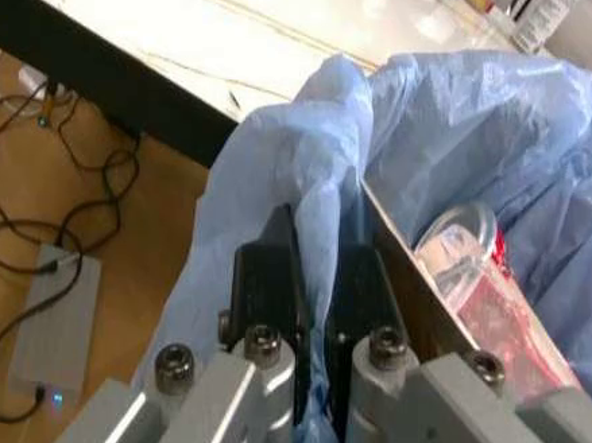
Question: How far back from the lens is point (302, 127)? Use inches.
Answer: 5.1 inches

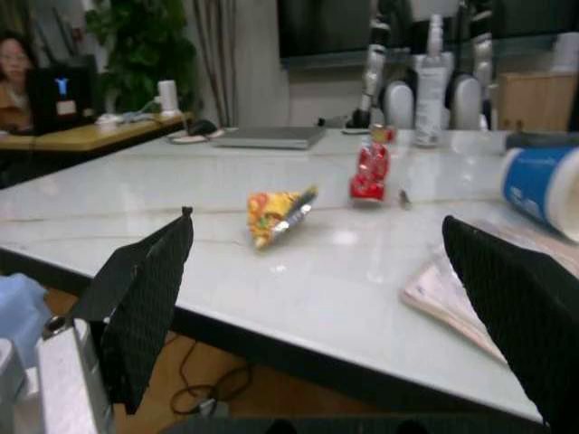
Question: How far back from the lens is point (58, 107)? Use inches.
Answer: 63.2 inches

